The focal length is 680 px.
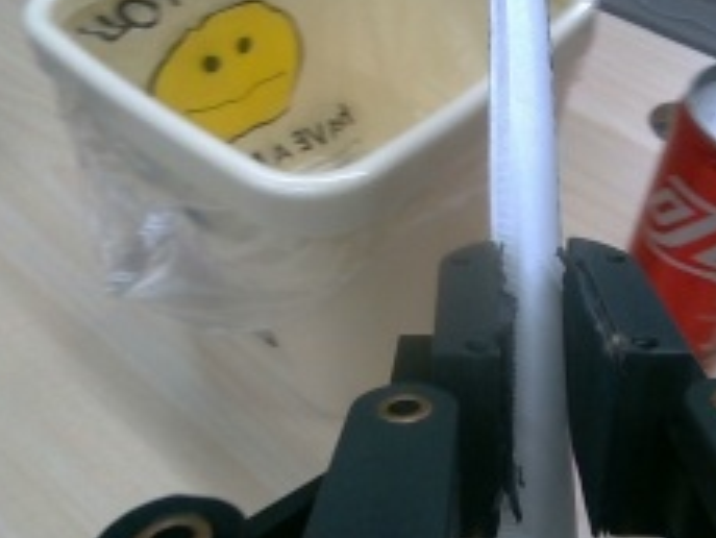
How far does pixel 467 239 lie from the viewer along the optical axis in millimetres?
243

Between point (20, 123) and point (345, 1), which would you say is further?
point (20, 123)

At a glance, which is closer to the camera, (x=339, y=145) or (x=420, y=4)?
(x=420, y=4)

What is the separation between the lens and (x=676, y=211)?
0.702 feet

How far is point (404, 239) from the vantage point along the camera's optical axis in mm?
213

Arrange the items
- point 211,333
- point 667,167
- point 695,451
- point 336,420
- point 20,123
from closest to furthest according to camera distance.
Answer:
point 695,451, point 667,167, point 336,420, point 211,333, point 20,123

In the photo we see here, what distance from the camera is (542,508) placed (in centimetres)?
8.2

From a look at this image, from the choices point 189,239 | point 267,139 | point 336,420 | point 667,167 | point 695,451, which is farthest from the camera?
point 267,139

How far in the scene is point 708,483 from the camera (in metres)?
0.058

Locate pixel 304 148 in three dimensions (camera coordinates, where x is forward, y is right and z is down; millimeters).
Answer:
(383, -28, -67)

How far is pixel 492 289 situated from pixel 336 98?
0.310 metres

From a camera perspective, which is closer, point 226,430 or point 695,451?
point 695,451

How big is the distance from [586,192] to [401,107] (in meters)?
0.116

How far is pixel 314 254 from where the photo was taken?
0.199 m

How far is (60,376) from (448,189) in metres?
0.210

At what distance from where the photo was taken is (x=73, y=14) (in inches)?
10.26

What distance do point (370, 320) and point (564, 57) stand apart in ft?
0.372

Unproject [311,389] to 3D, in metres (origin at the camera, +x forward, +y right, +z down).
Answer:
(0.287, -0.018, 0.049)

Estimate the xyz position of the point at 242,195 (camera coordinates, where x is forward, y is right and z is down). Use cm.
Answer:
(19.2, -3.0, -2.0)

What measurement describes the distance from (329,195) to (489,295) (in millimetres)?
104

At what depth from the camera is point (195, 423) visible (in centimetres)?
31.0

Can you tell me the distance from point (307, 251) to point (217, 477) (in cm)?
13.8

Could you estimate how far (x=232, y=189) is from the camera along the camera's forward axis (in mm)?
193
